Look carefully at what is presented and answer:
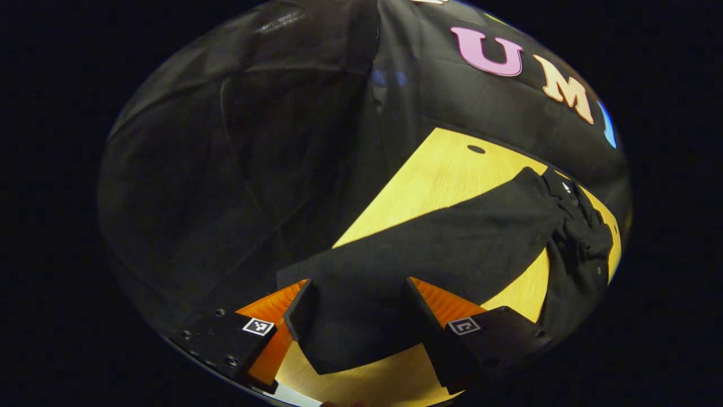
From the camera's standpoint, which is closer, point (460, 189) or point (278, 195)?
point (460, 189)

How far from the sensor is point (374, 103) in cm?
65.6

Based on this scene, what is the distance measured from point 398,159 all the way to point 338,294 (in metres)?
0.81

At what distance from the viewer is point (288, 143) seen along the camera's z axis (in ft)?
1.03

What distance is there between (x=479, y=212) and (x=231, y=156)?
37.1 cm

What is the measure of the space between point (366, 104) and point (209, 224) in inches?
26.36

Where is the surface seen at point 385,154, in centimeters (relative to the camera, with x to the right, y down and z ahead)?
(12.1, -28.0, 83.7)

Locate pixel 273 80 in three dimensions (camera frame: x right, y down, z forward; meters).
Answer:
(-0.154, -0.250, 0.213)

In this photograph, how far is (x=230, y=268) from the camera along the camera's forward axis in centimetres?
24.4

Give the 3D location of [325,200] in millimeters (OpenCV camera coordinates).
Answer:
(-98, -15, 486)

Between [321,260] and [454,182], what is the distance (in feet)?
0.82

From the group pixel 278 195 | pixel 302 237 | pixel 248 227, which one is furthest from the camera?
pixel 302 237

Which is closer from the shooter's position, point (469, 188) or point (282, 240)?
point (469, 188)

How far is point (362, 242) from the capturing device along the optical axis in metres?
0.18

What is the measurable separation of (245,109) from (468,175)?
41.1cm

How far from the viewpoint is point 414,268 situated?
0.510 ft

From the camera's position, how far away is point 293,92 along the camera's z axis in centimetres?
26.8

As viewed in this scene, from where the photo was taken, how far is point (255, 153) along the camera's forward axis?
0.825 ft

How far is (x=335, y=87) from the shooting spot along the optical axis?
388mm

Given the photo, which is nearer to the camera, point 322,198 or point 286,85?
point 286,85

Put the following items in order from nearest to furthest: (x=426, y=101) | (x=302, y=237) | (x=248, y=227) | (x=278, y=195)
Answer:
(x=248, y=227) → (x=278, y=195) → (x=302, y=237) → (x=426, y=101)

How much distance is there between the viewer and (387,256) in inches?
6.57

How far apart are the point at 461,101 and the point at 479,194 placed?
57.7 centimetres
